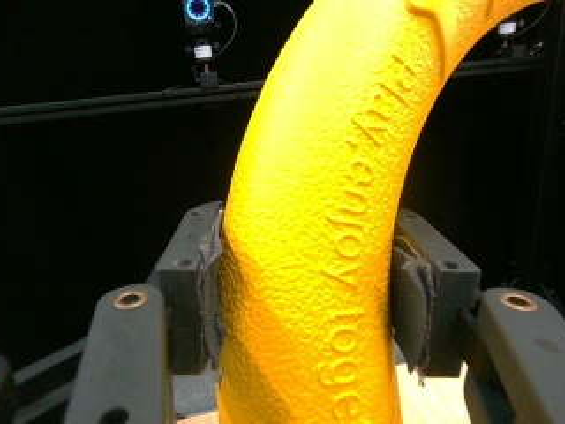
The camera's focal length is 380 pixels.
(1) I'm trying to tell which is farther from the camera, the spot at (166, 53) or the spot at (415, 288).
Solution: Looks like the spot at (166, 53).
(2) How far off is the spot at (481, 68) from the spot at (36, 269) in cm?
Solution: About 137.4 centimeters, straight-line.
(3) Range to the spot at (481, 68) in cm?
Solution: About 114.3 centimeters.
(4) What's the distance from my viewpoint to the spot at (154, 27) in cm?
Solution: It's 92.8 centimeters away.
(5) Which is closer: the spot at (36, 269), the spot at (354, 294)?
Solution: The nearer one is the spot at (354, 294).
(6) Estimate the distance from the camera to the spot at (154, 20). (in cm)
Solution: 92.5 centimeters.
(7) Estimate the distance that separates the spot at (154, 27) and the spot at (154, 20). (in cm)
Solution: Straight line: 1.6 centimeters.
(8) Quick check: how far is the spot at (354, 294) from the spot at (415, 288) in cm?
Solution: It comes to 1.2 centimeters.
